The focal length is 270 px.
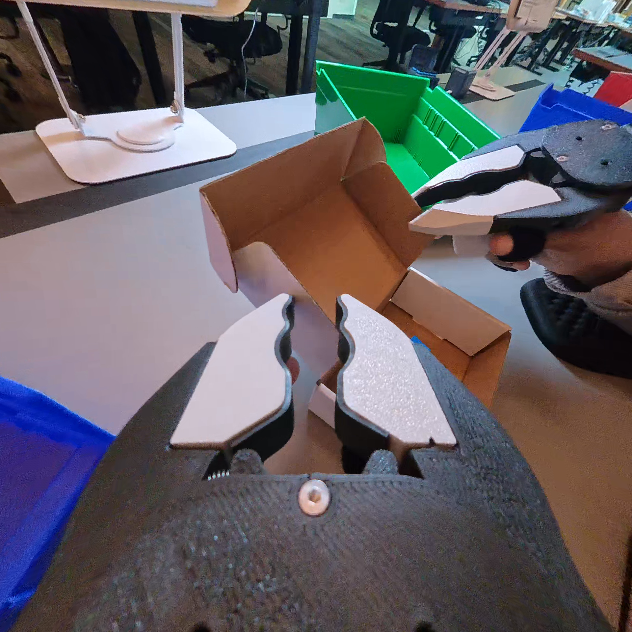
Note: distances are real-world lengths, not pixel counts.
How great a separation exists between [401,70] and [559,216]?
3674 millimetres

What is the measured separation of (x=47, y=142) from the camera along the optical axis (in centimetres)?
34.5

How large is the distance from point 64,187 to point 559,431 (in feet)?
1.925

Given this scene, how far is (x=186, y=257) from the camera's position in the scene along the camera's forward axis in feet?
0.938

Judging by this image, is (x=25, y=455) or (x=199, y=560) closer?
(x=199, y=560)

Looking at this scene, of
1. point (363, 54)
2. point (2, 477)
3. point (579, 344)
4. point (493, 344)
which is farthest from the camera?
point (363, 54)

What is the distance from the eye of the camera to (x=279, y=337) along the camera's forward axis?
0.319 ft

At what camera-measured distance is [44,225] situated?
10.86 inches

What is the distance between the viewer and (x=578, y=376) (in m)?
0.287

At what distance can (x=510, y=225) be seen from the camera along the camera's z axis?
18.2 centimetres

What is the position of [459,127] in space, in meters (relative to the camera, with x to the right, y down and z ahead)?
(0.226, -0.298, 0.420)

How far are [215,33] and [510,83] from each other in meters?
1.771

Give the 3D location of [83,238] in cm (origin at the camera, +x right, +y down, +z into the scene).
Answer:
(-24.1, -8.0, 27.5)

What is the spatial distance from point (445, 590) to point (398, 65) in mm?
3870

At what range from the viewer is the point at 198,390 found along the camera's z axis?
0.248ft

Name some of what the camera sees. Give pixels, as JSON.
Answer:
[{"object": "blue cube", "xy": [415, 340]}]

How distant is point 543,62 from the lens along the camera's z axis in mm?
3988

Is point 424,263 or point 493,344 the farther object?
point 424,263
